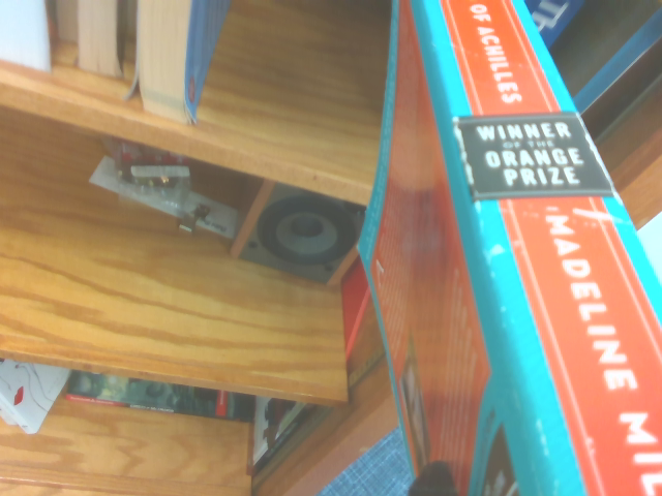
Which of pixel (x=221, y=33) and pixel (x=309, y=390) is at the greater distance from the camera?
pixel (x=309, y=390)

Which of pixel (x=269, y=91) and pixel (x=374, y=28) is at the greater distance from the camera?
pixel (x=374, y=28)

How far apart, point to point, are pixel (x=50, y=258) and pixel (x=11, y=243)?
about 4.2 centimetres

